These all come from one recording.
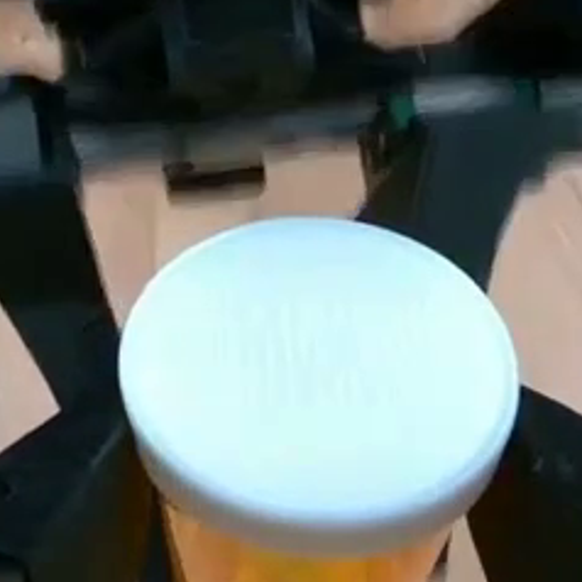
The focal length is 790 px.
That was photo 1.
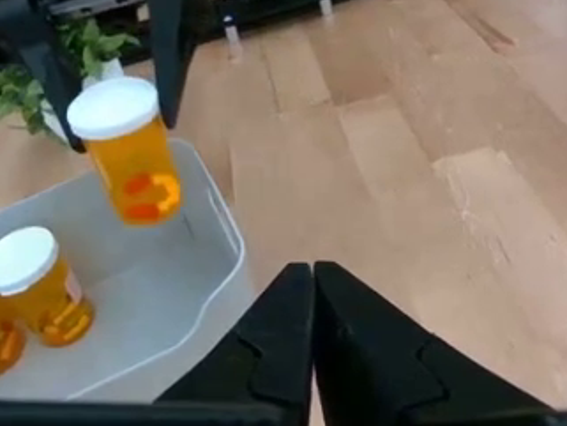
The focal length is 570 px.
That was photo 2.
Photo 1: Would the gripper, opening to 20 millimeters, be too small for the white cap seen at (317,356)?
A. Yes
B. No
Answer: A. Yes
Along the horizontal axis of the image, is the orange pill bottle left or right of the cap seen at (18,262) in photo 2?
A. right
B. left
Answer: A. right
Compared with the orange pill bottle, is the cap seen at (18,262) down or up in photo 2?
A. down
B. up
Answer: A. down
